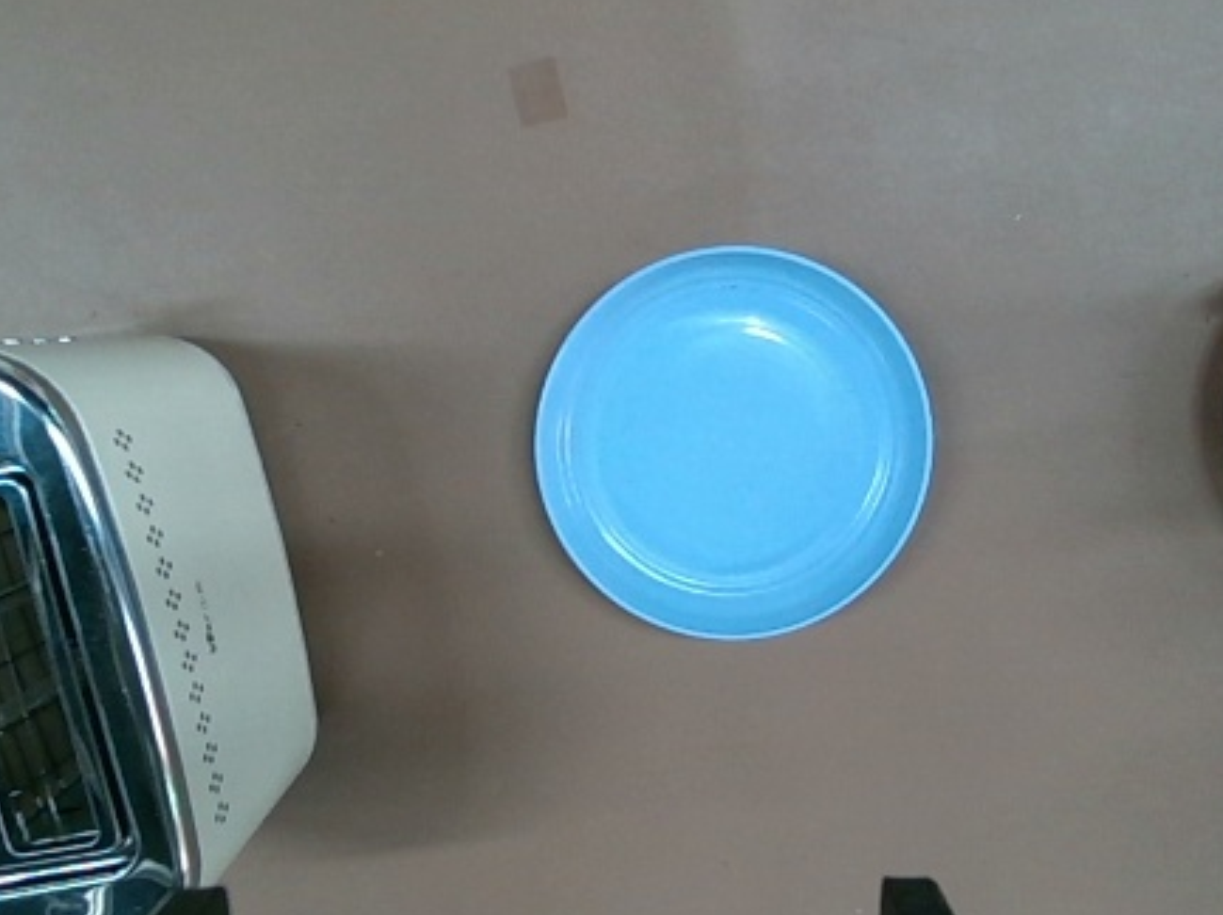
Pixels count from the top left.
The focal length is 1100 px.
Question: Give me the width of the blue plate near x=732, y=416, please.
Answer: 0.200 m

